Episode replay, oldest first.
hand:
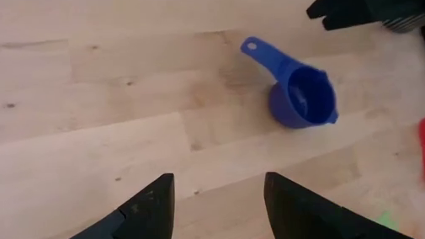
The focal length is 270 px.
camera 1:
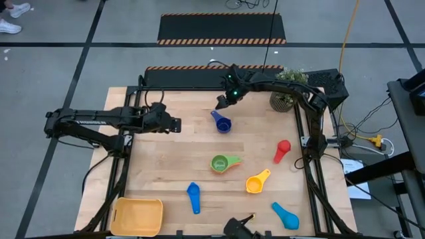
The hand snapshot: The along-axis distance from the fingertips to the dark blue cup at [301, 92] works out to 26.9 centimetres.
